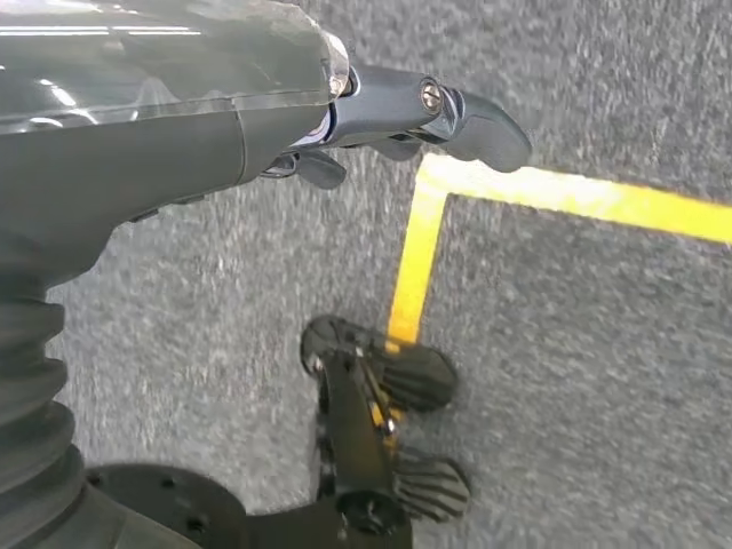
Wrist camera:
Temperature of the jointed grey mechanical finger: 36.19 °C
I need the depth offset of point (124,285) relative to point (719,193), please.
approx. 10.8cm

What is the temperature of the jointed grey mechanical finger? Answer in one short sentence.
The finger's temperature is 36.19 °C.

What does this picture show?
Dark robot parts, including a jointed mechanical finger, are seen above a grey carpeted floor marked with a corner of yellow tape.

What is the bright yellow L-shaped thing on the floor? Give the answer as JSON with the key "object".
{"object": "tape"}

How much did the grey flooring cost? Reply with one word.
Unknown

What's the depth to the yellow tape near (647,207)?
approx. 18.7cm

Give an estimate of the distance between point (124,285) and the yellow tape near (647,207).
approx. 26.8cm

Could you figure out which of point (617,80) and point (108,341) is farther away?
point (108,341)

